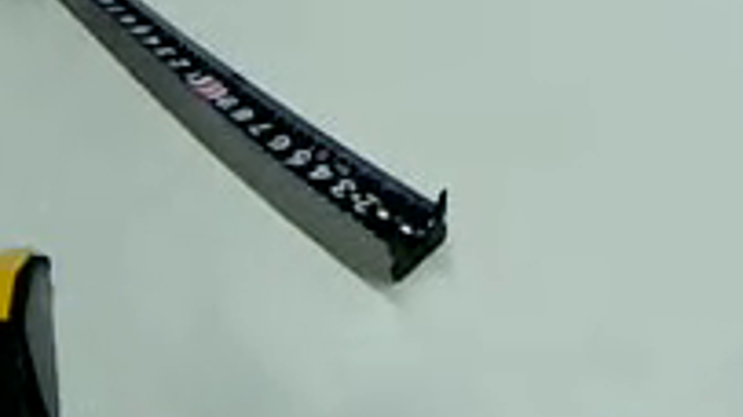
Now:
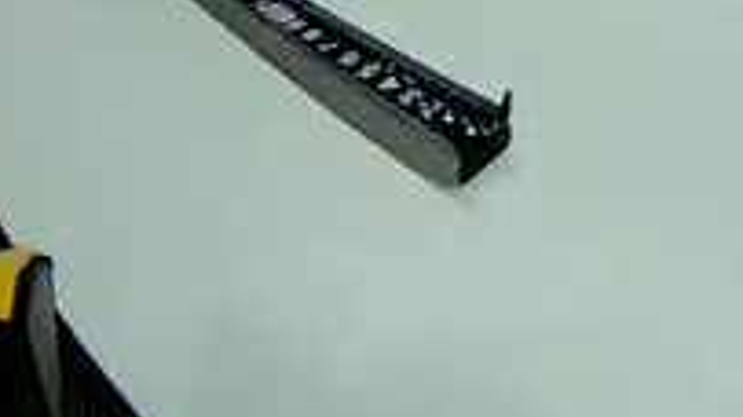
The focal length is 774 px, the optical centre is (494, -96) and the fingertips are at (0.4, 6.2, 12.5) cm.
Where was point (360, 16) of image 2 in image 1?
[293, 97]
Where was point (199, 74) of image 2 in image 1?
[127, 147]
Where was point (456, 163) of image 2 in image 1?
[389, 261]
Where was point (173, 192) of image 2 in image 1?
[97, 272]
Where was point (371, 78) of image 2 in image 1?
[302, 166]
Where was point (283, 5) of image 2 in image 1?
[215, 79]
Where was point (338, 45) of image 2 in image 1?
[269, 127]
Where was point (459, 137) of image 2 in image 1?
[392, 234]
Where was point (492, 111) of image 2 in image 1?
[427, 208]
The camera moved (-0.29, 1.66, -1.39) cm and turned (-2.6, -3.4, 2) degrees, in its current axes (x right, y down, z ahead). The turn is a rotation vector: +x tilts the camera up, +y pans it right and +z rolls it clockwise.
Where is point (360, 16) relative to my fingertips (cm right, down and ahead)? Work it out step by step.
Same point in image 1: (293, 97)
Lens distortion: too large to triangulate
Estimated depth ≈ 30.0 cm
Right of the camera = (x - centre x) * depth / focal length = (360 - 494) * 30.0 / 774 = -5.2 cm
Down from the camera = (y - centre y) * depth / focal length = (16 - (-96)) * 30.0 / 774 = 4.3 cm
From the fingertips = (right, down, depth) - fingertips = (-5.2, 4.3, 30.0) - (0.4, 6.2, 12.5) = (-5.6, -1.9, 17.5) cm
Between the fingers? no
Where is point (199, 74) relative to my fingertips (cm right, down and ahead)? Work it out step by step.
Same point in image 1: (127, 147)
Lens distortion: too large to triangulate
Estimated depth ≈ 26.9 cm
Right of the camera ≈ -11.0 cm
Down from the camera ≈ 6.4 cm
From the fingertips = (right, down, depth) - fingertips = (-11.0, 6.4, 26.9) - (0.4, 6.2, 12.5) = (-11.4, 0.2, 14.4) cm
Between the fingers? no
